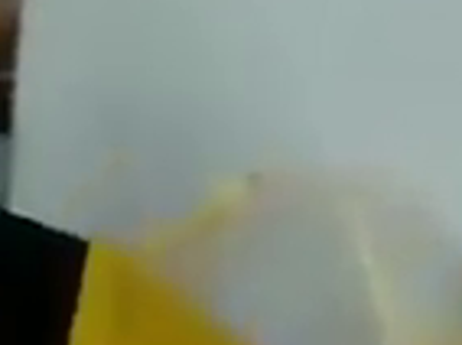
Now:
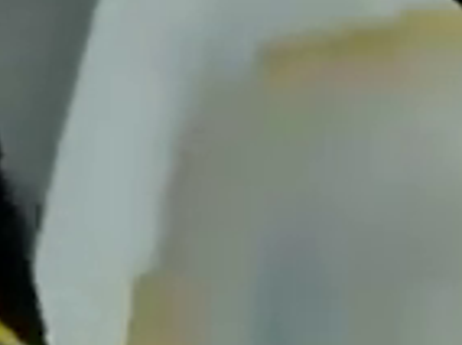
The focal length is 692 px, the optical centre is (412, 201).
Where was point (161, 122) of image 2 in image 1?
out of view
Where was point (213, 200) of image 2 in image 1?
out of view
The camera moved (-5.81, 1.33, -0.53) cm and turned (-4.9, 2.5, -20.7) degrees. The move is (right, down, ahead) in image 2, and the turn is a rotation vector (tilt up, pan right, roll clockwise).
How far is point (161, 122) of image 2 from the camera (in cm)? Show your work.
In image 1: out of view, so can't triangulate
Depth by eye ≈ 27.5 cm
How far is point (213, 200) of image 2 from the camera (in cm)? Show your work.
In image 1: out of view, so can't triangulate
Depth by eye ≈ 25.1 cm
